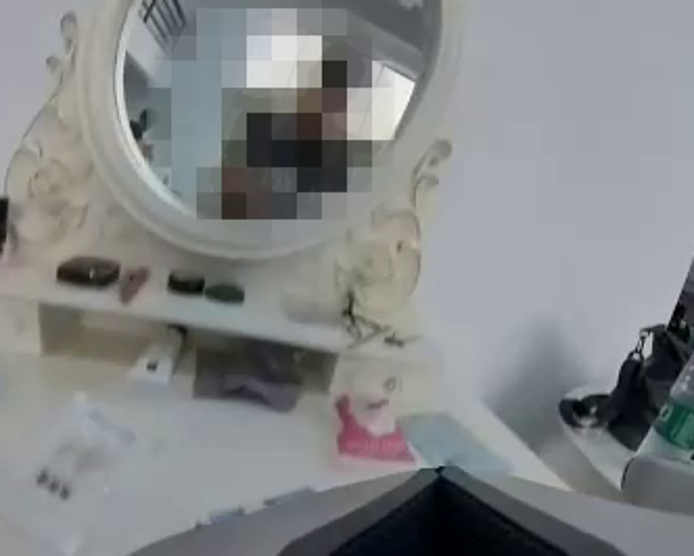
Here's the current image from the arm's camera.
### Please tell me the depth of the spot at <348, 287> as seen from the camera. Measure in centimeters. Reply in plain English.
Seen from the camera, the spot at <348, 287> lies at a depth of 51.7 cm.

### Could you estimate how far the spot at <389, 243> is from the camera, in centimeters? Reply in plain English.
The z-distance from the camera to the spot at <389, 243> is 52.2 cm.

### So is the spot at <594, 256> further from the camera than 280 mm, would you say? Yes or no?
Yes.

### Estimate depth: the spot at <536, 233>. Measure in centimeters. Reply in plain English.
The estimated depth of the spot at <536, 233> from the camera is 60.8 cm.

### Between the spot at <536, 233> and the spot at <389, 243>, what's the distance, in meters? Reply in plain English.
The 3D distance between the spot at <536, 233> and the spot at <389, 243> comes to 0.351 m.

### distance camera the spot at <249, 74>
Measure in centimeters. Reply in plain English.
From the viewpoint of this photo, the spot at <249, 74> is 43.5 cm away.

